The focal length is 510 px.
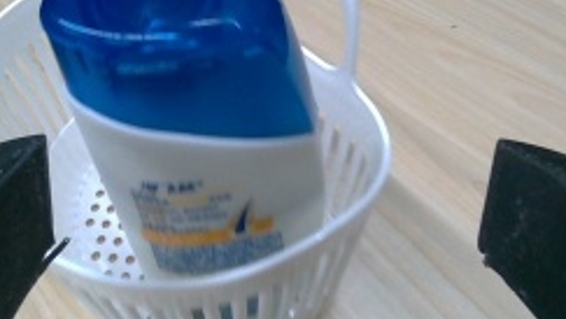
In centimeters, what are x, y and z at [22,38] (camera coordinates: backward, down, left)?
(-19.5, -5.0, 10.8)

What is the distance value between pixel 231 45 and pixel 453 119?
22.5cm

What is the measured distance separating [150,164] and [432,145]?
8.10 inches

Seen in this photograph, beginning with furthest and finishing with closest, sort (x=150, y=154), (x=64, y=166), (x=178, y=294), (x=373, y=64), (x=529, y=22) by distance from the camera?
(x=529, y=22) → (x=373, y=64) → (x=64, y=166) → (x=178, y=294) → (x=150, y=154)

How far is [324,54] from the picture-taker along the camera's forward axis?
1.070ft

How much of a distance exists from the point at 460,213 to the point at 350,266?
0.204 feet

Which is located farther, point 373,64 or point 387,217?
point 373,64

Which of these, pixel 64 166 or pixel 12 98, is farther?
pixel 64 166

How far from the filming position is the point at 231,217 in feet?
0.419

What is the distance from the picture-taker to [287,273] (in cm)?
14.4

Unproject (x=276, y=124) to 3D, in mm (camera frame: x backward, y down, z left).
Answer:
(-111, -8, 2)

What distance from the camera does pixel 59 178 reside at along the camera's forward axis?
0.243 m

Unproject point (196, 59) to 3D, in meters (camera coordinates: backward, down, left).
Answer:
(-0.095, -0.019, 0.017)

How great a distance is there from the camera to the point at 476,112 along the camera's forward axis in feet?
0.984

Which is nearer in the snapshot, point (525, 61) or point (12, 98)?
point (12, 98)

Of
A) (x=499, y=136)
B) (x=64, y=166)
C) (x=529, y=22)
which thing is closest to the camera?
(x=64, y=166)

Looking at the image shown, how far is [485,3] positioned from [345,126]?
0.235 meters

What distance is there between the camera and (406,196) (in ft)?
0.869

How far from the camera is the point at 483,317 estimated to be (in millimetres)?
232

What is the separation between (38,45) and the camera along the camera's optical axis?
0.669 ft

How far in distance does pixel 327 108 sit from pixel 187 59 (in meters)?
0.097

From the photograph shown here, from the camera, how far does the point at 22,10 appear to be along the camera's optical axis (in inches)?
7.51

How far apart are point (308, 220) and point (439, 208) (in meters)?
0.133
